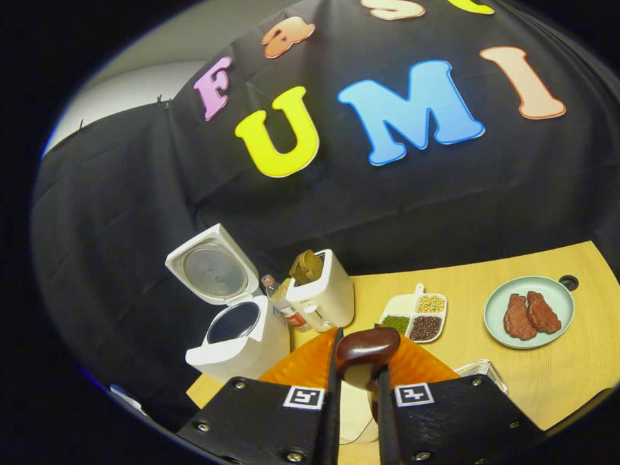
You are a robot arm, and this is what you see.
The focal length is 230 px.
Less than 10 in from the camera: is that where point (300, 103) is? no
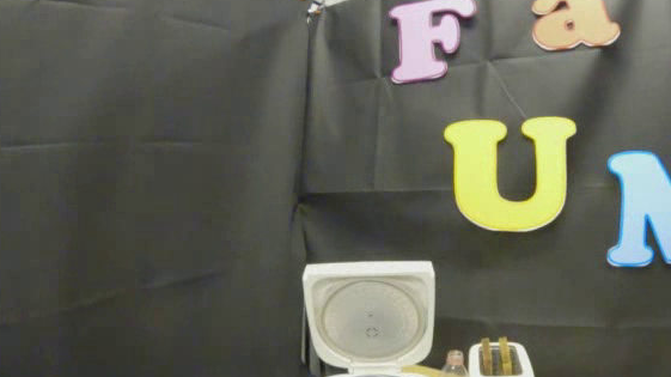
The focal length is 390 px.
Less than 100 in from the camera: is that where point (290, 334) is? yes
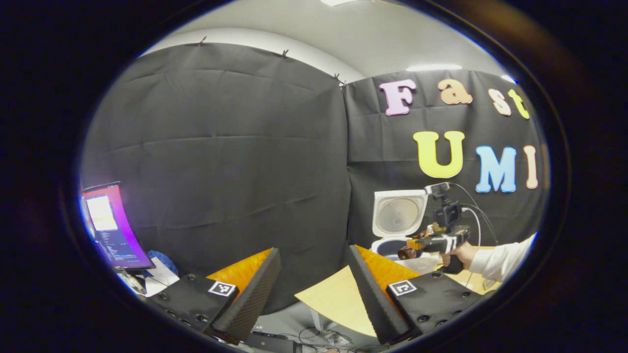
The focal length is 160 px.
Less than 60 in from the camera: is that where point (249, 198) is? yes
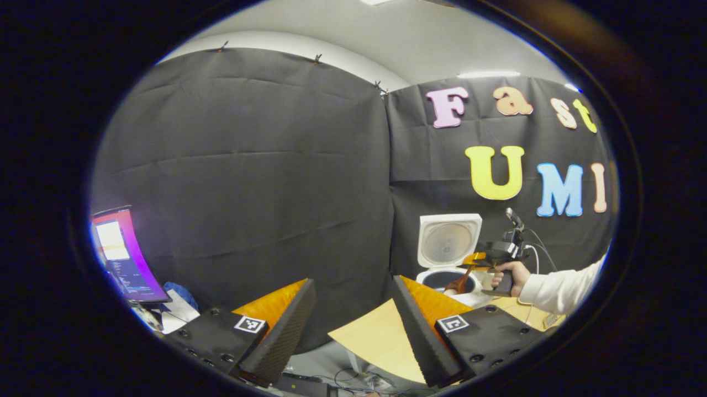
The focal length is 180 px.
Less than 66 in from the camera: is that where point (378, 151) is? yes
